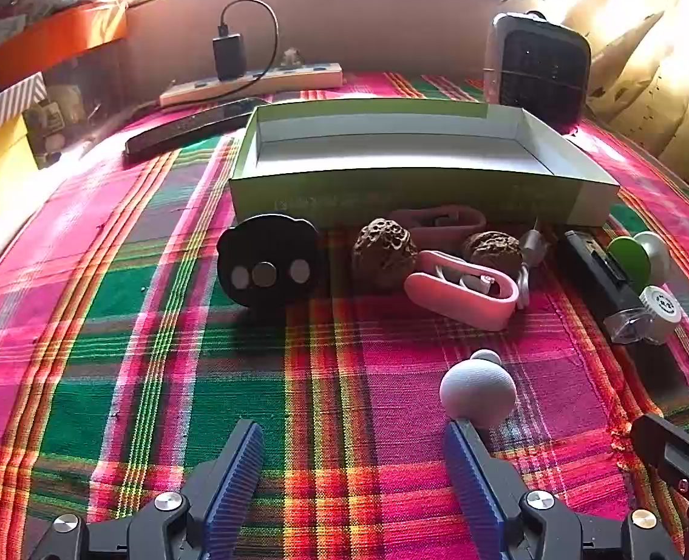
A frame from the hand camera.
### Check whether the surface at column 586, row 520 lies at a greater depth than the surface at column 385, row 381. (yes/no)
no

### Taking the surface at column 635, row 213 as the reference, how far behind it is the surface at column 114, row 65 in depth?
approx. 9.7 inches

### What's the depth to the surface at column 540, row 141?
approx. 11.0 inches

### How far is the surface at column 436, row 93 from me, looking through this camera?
approx. 18.1 inches

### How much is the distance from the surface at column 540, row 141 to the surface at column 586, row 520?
approx. 12.0 inches

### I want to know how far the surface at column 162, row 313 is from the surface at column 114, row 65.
approx. 23.9 inches

